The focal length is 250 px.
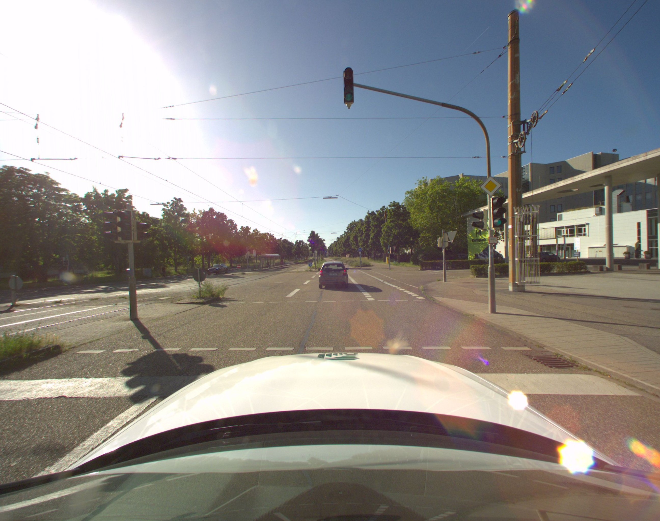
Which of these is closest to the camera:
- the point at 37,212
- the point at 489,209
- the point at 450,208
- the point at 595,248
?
the point at 37,212

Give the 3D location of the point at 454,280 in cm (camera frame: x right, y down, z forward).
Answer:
(811, 141, 1672)

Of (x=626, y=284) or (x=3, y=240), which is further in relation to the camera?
(x=3, y=240)

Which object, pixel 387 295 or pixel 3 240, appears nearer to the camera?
pixel 387 295

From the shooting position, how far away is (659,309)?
634cm

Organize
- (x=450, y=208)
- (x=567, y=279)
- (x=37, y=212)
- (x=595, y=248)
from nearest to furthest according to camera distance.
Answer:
(x=567, y=279), (x=37, y=212), (x=450, y=208), (x=595, y=248)

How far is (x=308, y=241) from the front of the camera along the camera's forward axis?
147ft

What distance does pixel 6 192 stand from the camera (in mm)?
26244

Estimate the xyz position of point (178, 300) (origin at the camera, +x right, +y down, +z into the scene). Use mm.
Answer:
(-6635, 1754, 10503)

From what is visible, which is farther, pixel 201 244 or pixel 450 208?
pixel 201 244

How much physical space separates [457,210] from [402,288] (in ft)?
109

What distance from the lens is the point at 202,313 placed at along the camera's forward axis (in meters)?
7.89

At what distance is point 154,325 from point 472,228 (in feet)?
141

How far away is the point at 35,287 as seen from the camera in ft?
82.2

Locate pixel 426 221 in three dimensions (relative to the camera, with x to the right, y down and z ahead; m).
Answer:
(15.53, -6.22, 41.63)

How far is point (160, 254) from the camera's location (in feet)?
158

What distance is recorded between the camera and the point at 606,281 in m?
14.1

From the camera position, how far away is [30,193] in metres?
26.6

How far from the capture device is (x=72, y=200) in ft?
93.8

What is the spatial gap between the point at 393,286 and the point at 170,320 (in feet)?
35.8

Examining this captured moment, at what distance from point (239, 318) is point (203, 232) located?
180 ft

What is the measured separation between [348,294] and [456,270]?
849 inches

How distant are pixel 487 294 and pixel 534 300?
5.75 feet
